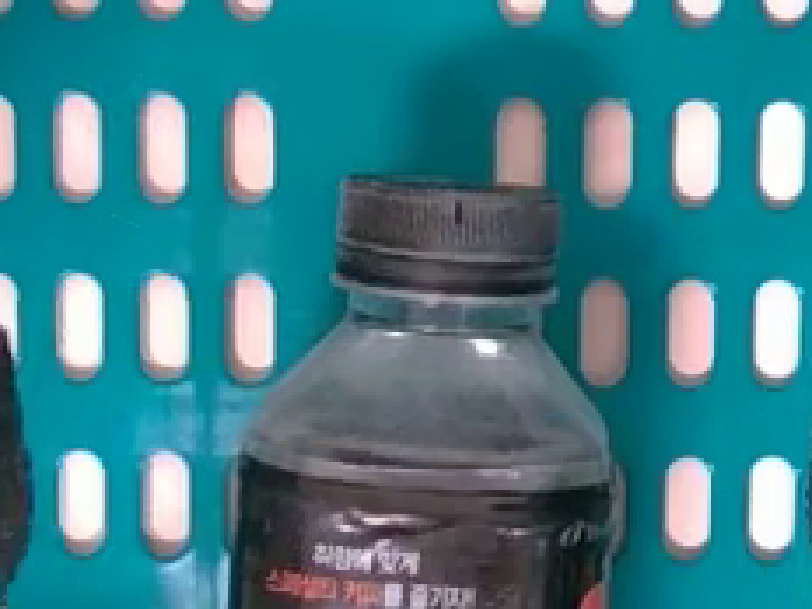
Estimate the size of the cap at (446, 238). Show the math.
True span ≈ 3.8 cm
Edges: (337, 231), (557, 247)
Span in the image = √((557 − 337)² + (247 − 231)²) = 221 px
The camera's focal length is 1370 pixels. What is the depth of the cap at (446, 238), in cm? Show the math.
Depth = focal length × true span ÷ span in the image = 1370 × 3.8 ÷ 221 = 23.6 cm
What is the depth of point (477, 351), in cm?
23.1
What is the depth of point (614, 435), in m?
0.288
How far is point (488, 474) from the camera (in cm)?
21.9
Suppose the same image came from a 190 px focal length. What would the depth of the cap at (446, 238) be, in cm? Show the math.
Depth = focal length × true span ÷ span in the image = 190 × 3.8 ÷ 221 = 3.3 cm
